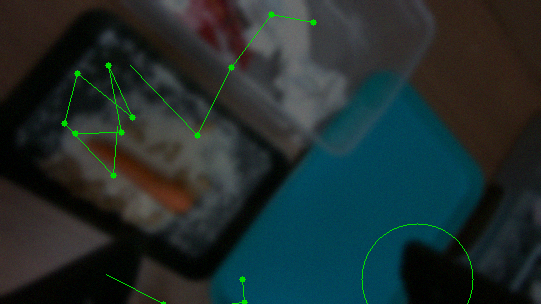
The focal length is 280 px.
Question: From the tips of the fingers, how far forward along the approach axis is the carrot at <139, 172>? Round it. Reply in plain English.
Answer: Close to 19 centimetres.

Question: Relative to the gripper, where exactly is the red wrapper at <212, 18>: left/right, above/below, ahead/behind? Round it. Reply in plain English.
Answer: Move the gripper 7 centimetres left, 7 centimetres up and 27 centimetres forward.

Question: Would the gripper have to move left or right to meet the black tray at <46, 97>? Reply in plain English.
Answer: Left, that's it.

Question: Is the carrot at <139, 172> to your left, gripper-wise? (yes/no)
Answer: Yes.

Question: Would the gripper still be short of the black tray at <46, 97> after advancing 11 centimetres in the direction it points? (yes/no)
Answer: Yes.

